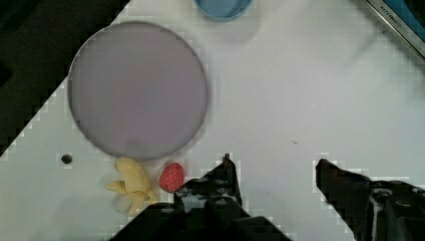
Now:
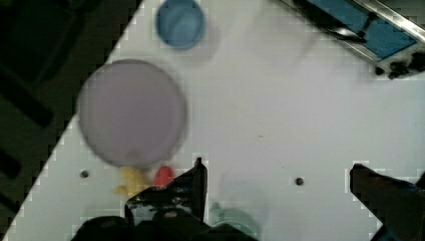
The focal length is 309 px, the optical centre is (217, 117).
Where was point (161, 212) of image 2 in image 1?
on the gripper
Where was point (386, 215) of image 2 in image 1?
on the gripper
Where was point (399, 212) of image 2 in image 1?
on the gripper
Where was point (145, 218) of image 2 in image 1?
on the gripper
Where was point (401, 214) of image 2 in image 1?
on the gripper
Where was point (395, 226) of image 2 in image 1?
on the gripper
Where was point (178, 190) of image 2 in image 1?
on the gripper
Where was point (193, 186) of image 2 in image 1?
on the gripper
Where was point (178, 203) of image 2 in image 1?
on the gripper
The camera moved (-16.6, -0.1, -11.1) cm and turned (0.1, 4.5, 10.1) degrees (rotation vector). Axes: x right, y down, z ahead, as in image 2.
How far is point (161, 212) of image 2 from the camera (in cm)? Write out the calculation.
In image 1: it moves with the camera, so can't triangulate
Depth by eye ≈ 10.3 cm
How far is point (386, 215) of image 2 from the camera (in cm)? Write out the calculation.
In image 1: it moves with the camera, so can't triangulate
Depth by eye ≈ 13.7 cm
